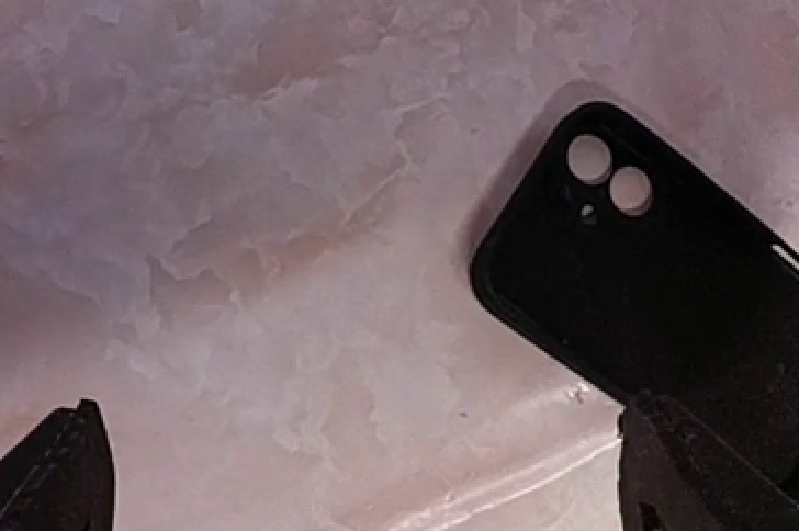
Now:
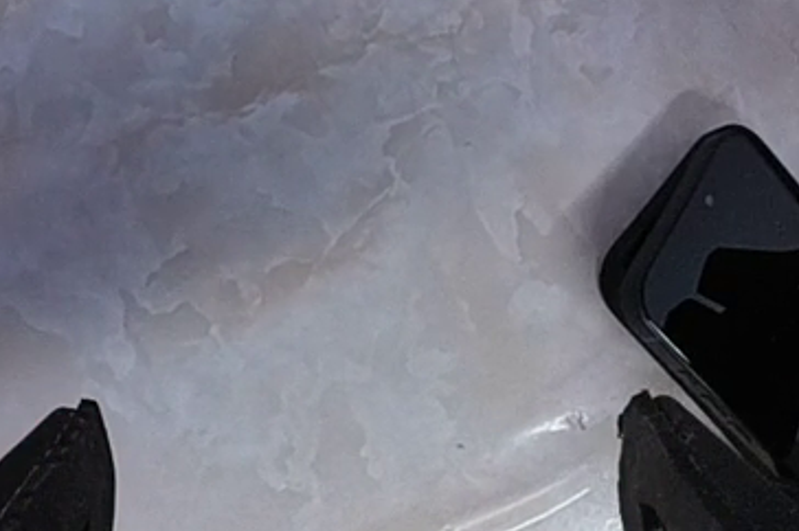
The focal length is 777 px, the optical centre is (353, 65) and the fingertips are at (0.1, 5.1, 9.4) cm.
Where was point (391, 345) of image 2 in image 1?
[401, 316]
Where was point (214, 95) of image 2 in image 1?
[240, 79]
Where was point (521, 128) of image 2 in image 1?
[523, 117]
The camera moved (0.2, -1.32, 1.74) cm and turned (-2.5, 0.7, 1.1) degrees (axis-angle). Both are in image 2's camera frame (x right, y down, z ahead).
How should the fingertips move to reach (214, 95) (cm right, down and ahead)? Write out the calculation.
In image 1: (240, 79)
Lens distortion: small
Corrected for the turn = (240, 79) rotated by (2.5, -0.7, -1.1) degrees = (230, 47)
Disparity in y = 47 - 95 = -48 px
Pixels from centre = 47 - 65 = -18 px
Depth = (focal length * move down - pixels from centre * move ahead) / disparity = (777 * (-1.32) - (-18) * 1.74) / (-48) = (-1025.64 - (-31.32)) / (-48) = -994.32 / (-48) = 20.7 cm
Right of the camera = (x - centre x) * depth / focal length = (214 - 353) * 20.7 / 777 = -3.7 cm
Down from the camera = (y - centre y) * depth / focal length = (95 - 65) * 20.7 / 777 = 0.8 cm
From the fingertips = (right, down, depth) - fingertips = (-3.7, 0.8, 20.7) - (0.1, 5.1, 9.4) = (-3.8, -4.3, 11.3) cm
Between the fingers? no
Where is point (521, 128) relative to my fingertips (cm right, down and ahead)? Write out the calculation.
In image 1: (523, 117)
Lens distortion: small
Corrected for the turn = (523, 117) rotated by (2.5, -0.7, -1.1) degrees = (513, 80)
Disparity in y = 80 - 128 = -48 px
Pixels from centre = 80 - 65 = 15 px
Depth = (focal length * move down - pixels from centre * move ahead) / disparity = (777 * (-1.32) - 15 * 1.74) / (-48) = (-1025.64 - 26.1) / (-48) = -1051.74 / (-48) = 21.9 cm
Right of the camera = (x - centre x) * depth / focal length = (521 - 353) * 21.9 / 777 = 4.7 cm
Down from the camera = (y - centre y) * depth / focal length = (128 - 65) * 21.9 / 777 = 1.8 cm
From the fingertips = (right, down, depth) - fingertips = (4.7, 1.8, 21.9) - (0.1, 5.1, 9.4) = (4.6, -3.3, 12.5) cm
Between the fingers? no
